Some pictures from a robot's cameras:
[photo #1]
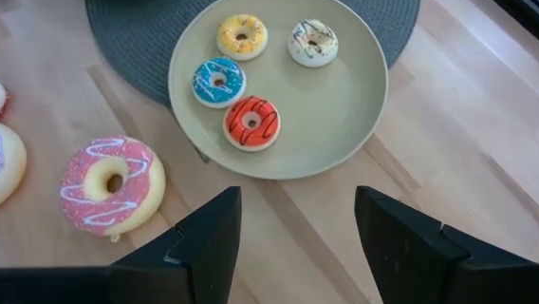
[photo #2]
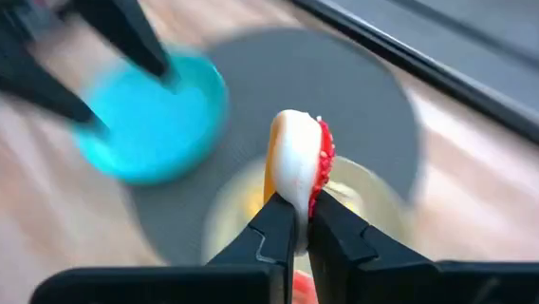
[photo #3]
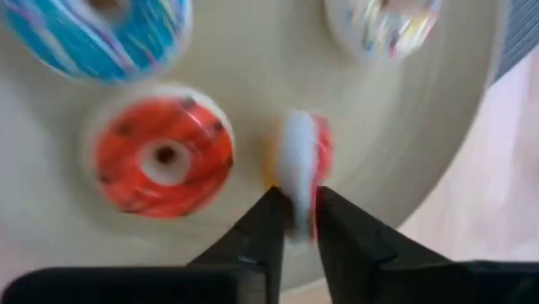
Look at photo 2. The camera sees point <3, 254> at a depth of 36.5 cm.
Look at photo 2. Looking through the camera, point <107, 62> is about 48.2 cm away.
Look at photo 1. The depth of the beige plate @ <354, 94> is 29.4 cm.
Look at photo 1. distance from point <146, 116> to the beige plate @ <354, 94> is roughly 20.1 cm
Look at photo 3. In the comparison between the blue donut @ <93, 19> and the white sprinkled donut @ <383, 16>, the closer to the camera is the blue donut.
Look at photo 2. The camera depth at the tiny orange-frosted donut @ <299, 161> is 9.4 cm.
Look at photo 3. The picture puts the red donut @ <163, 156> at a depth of 10.2 cm.
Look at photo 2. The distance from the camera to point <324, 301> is 8.0 cm.
